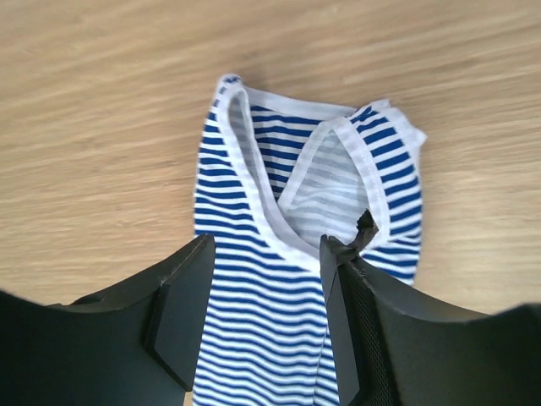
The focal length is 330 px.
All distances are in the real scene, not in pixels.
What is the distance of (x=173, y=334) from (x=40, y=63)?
0.344 meters

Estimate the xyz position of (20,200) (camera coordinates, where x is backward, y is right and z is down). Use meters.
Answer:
(-0.352, -0.270, -0.002)

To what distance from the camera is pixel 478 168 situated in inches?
8.74

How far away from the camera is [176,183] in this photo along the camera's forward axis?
0.959ft

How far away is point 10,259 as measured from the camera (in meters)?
0.373

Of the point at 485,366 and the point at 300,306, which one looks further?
the point at 300,306

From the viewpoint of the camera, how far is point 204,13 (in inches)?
10.26

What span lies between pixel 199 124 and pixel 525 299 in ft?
0.903

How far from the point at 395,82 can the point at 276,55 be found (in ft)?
0.290

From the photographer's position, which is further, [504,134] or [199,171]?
[199,171]

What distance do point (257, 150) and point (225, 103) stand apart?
0.039m

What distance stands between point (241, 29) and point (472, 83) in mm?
168

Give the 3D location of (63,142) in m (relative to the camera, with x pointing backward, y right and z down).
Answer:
(-0.322, -0.204, -0.059)

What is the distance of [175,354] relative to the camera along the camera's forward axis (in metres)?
0.091

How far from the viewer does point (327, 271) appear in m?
0.134

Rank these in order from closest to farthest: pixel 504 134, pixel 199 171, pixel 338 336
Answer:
1. pixel 338 336
2. pixel 504 134
3. pixel 199 171

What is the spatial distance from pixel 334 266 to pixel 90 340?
8.5cm

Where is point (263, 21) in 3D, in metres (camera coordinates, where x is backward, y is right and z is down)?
(-0.247, -0.006, -0.136)

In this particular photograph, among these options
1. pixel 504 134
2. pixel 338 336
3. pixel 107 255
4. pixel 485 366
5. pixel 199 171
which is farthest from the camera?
pixel 107 255

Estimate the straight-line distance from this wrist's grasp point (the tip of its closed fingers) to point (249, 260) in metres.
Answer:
0.127

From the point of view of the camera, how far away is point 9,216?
36.1cm

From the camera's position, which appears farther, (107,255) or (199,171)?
(107,255)

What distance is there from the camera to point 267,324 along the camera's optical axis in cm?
28.2

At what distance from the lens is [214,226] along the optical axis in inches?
10.85

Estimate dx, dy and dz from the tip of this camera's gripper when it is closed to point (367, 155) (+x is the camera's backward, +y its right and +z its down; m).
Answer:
(-0.060, 0.063, -0.048)

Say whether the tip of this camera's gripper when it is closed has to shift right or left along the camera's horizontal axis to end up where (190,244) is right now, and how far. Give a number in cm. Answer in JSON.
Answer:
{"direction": "left", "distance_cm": 2.8}

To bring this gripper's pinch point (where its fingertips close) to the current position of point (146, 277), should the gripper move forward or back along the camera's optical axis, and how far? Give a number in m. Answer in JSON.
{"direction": "back", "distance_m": 0.057}
